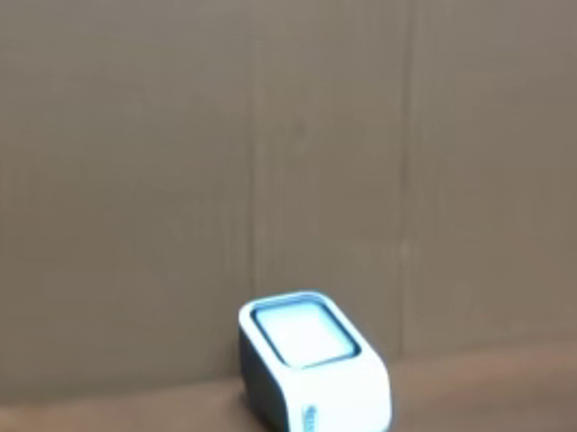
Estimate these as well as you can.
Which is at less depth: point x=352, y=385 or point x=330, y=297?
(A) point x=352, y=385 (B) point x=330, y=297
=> (A) point x=352, y=385
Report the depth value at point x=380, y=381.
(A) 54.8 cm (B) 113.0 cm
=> (A) 54.8 cm
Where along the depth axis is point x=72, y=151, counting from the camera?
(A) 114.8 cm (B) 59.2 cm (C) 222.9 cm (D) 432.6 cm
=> (B) 59.2 cm
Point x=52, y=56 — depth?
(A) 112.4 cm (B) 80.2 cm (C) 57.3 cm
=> (C) 57.3 cm
